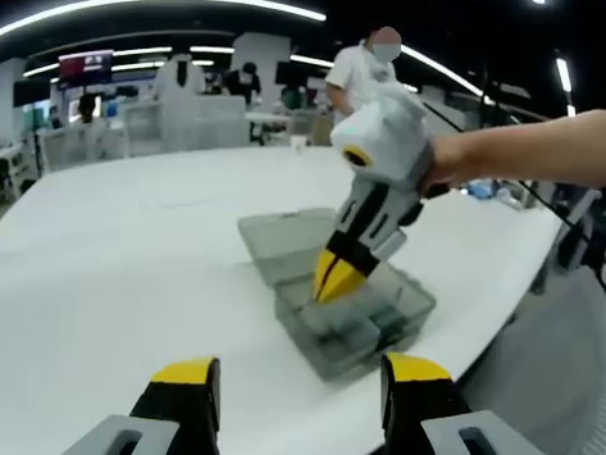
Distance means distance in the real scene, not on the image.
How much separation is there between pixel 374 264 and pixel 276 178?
623 millimetres

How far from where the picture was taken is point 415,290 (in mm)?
311

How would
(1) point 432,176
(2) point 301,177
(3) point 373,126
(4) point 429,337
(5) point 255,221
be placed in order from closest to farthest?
(3) point 373,126 → (1) point 432,176 → (4) point 429,337 → (5) point 255,221 → (2) point 301,177

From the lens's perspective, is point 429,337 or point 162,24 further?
point 162,24

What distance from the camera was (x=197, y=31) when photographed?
4023 millimetres

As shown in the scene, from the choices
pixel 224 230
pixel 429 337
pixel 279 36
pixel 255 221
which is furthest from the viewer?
pixel 279 36

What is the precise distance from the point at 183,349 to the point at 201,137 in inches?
48.94

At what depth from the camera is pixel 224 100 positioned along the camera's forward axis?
50.18 inches

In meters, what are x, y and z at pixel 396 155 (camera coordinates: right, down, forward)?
(0.074, -0.057, 0.202)

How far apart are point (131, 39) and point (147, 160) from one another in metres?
5.165

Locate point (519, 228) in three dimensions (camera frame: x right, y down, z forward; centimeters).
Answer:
(75.5, -0.6, 72.9)

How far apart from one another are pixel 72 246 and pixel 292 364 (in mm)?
446

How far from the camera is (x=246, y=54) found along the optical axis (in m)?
4.587

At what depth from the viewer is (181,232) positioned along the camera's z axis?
0.466 metres

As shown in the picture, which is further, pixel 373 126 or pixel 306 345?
pixel 306 345

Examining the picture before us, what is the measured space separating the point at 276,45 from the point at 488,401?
592.0 cm

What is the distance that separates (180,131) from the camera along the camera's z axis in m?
1.196

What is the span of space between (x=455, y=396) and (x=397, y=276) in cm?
27.9

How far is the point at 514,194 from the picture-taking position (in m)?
0.997

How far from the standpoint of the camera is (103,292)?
0.291 m

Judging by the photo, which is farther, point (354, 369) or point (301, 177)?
point (301, 177)

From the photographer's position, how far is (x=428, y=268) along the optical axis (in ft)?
1.462

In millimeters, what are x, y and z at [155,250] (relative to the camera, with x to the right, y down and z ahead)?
(-243, 36, 403)
